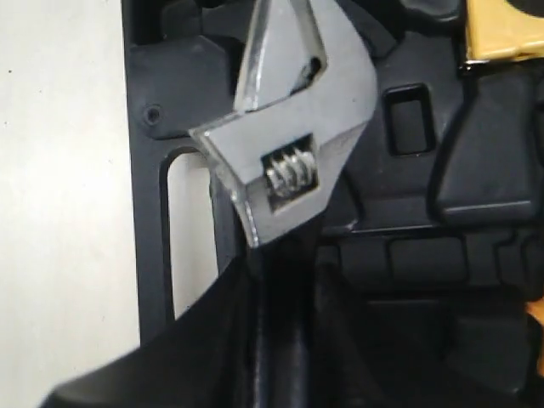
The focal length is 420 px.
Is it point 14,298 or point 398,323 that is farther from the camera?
point 14,298

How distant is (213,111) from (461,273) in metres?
0.123

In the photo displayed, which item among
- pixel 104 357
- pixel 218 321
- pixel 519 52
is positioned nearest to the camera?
pixel 218 321

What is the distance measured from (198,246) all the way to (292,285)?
111mm

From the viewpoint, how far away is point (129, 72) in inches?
7.69

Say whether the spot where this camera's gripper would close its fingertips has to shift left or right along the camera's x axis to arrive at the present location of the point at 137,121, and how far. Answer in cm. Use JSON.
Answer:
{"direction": "left", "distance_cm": 6.4}

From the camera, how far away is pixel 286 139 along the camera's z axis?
10.1cm

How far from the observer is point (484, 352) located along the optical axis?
6.05 inches

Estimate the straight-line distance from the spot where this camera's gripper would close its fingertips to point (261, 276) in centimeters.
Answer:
2.0

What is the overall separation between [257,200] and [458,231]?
106 mm

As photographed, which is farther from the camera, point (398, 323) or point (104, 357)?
point (104, 357)

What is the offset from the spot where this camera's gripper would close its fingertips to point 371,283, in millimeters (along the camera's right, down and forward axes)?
(40, 6, 56)

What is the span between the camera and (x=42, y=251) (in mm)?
237

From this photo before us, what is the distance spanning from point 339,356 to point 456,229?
115 mm

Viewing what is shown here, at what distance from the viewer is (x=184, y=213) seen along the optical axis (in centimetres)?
20.7

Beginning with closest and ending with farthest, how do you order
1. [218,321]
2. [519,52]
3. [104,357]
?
[218,321], [519,52], [104,357]

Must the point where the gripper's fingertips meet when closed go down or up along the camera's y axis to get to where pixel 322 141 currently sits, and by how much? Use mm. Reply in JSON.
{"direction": "up", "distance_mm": 45}

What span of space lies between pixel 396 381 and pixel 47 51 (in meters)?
0.263

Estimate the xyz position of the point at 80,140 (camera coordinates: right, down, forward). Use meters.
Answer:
(-0.108, -0.027, 0.238)

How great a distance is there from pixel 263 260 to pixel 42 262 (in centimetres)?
18.3

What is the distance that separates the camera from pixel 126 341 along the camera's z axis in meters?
0.217

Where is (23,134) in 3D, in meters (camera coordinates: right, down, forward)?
(-0.145, -0.031, 0.247)

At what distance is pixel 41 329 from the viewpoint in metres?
0.232

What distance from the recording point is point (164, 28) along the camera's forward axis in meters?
0.204

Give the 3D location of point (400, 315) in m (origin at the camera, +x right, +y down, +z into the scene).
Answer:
(0.050, 0.050, 0.164)

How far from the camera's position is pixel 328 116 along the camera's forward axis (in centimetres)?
10.6

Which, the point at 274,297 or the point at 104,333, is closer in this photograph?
the point at 274,297
